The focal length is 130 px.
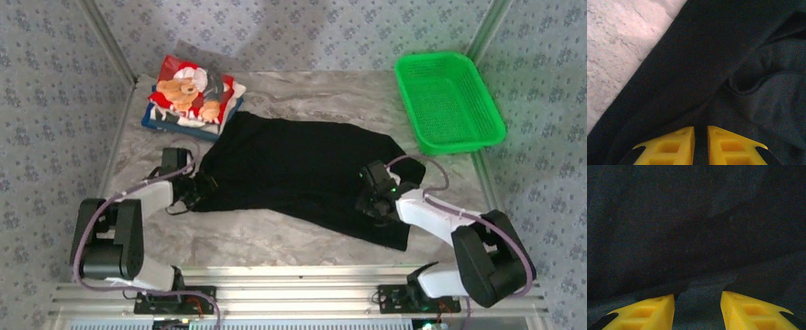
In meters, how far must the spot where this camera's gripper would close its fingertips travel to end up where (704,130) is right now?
0.005

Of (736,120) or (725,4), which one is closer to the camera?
(725,4)

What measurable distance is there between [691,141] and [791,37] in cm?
12.5

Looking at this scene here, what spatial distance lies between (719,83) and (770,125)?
0.244 feet

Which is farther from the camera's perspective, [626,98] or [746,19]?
[746,19]

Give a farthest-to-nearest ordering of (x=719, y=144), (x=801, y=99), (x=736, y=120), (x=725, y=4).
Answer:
(x=801, y=99) > (x=736, y=120) > (x=725, y=4) > (x=719, y=144)

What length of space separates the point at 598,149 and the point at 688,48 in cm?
7.4

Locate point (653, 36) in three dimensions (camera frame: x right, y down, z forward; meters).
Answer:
(-0.025, -0.025, 0.073)

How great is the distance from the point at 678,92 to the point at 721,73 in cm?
3.2

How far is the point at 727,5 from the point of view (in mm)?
88

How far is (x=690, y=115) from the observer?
88 millimetres

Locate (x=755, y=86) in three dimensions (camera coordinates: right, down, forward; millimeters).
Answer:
(47, 3, 109)

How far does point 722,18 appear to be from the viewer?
0.287 ft

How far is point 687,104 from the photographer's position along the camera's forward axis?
0.085 meters

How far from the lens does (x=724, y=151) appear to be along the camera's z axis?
0.064m

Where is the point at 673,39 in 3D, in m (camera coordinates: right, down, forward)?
(-0.015, -0.025, 0.078)

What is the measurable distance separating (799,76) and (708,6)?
4.53 inches

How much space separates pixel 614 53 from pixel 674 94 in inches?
1.50

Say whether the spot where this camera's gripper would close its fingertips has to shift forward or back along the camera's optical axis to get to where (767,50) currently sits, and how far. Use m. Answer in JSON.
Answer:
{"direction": "forward", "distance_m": 0.018}

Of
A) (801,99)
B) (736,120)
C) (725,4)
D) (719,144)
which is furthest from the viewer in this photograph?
(801,99)

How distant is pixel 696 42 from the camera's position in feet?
0.275

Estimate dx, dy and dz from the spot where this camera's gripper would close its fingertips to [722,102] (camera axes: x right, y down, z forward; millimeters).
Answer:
(18, -20, 11)

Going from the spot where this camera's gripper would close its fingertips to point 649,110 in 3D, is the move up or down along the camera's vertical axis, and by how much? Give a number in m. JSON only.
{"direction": "up", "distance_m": 0.019}

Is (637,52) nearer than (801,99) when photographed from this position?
Yes

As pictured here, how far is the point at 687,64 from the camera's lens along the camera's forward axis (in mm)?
83

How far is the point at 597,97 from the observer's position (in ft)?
0.217

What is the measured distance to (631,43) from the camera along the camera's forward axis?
2.72 inches
